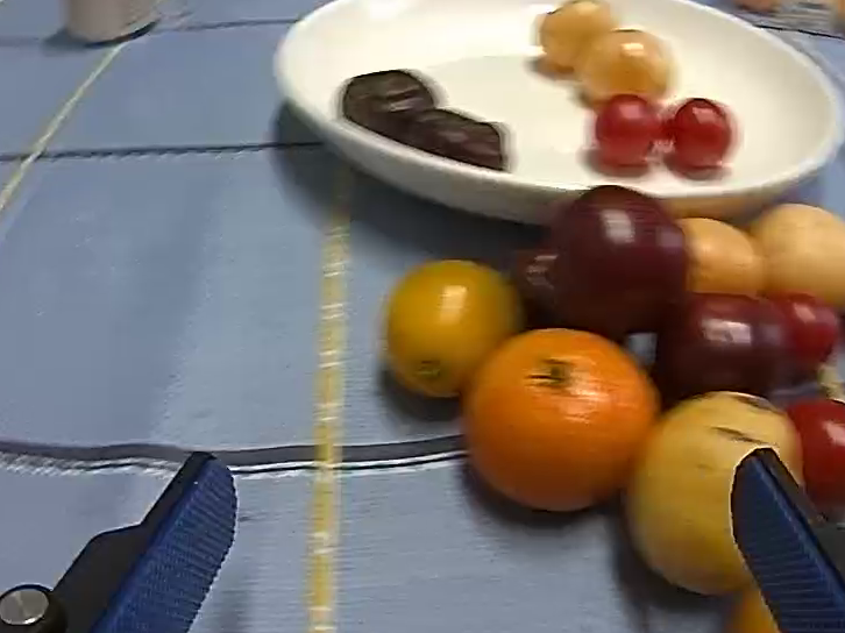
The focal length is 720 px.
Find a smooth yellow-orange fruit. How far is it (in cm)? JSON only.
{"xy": [679, 505], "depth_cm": 14.3}
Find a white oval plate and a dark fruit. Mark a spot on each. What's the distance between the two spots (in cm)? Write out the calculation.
White oval plate: pixel (453, 28), depth ≈ 38.6 cm
Dark fruit: pixel (620, 254), depth ≈ 17.4 cm
Difference across the image ≈ 14.0 cm
Depth difference = 38.6 - 17.4 = 21.2 cm
Total distance = √(difference across the image² + depth difference²) = √(14.0² + 21.2²) = 25.4 cm
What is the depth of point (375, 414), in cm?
19.6
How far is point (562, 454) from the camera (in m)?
0.155
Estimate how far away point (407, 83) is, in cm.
28.4
